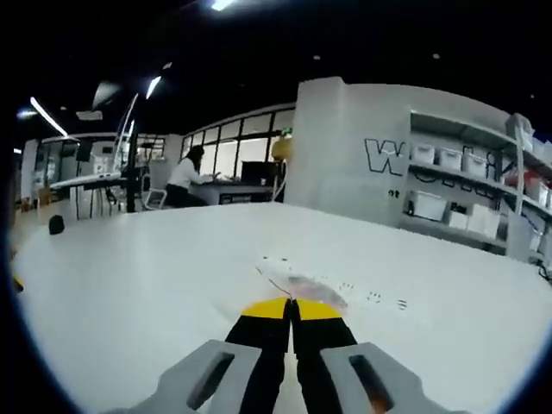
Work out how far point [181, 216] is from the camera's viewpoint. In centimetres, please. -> 52.5 centimetres.
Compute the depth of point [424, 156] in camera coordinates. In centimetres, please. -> Roughly 154.8 centimetres from the viewpoint.
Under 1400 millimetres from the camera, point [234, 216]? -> Yes.
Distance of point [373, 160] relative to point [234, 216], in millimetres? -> I get 2310 millimetres.
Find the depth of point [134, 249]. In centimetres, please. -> 24.8 centimetres or so.
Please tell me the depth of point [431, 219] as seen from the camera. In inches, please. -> Somewhere near 64.8 inches.
